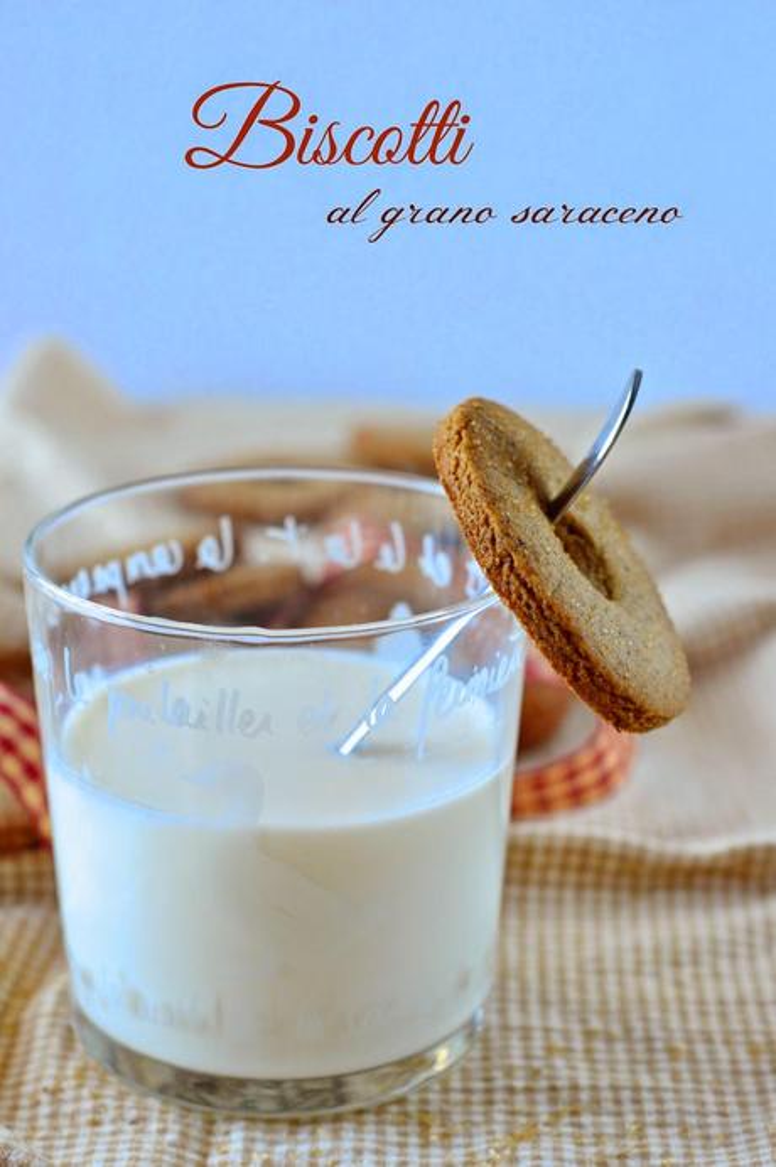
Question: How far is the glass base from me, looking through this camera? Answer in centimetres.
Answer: Depth: 43.8 centimetres.

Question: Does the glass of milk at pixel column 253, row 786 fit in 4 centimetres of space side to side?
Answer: no

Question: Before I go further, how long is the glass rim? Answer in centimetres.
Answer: I'd say 7.6 centimetres.

